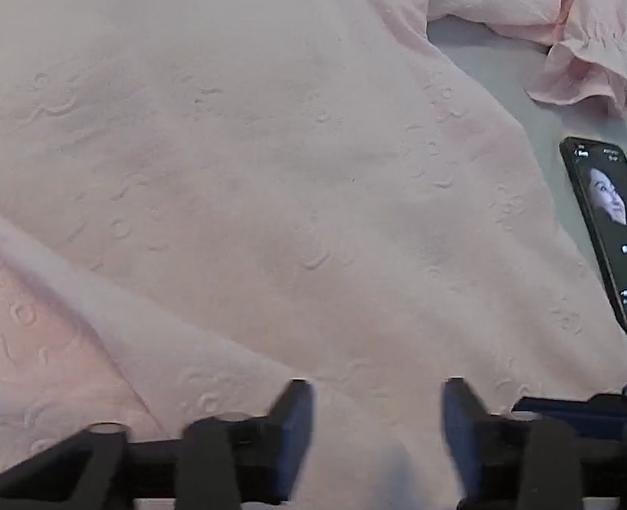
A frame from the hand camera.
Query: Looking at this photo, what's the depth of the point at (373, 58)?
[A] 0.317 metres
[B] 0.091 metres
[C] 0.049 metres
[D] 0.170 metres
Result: A
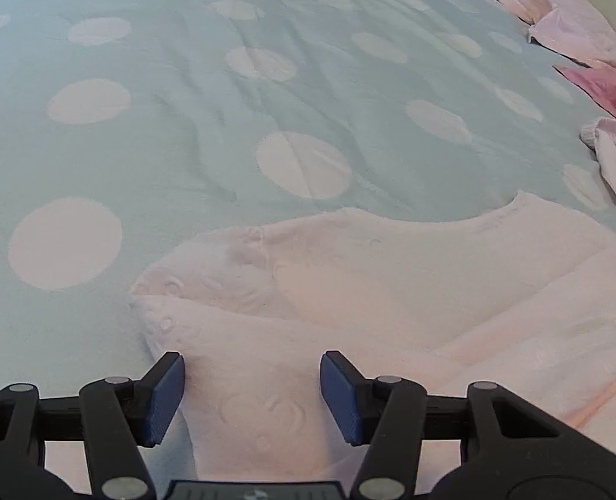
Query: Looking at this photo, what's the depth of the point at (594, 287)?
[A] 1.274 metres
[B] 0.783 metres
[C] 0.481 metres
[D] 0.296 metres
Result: D
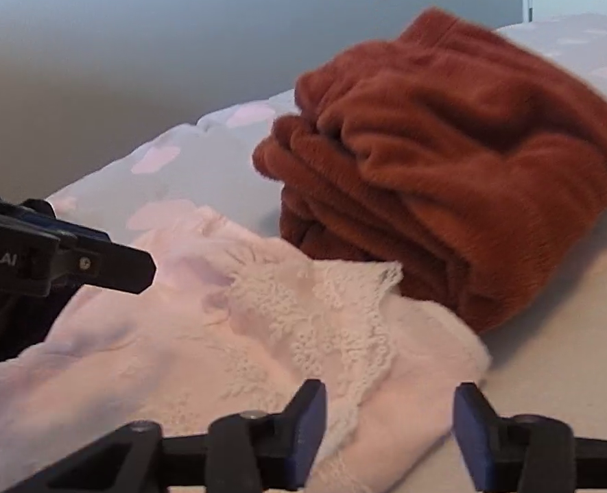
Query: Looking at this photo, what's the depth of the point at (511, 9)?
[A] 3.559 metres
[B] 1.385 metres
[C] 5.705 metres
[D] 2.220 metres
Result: D
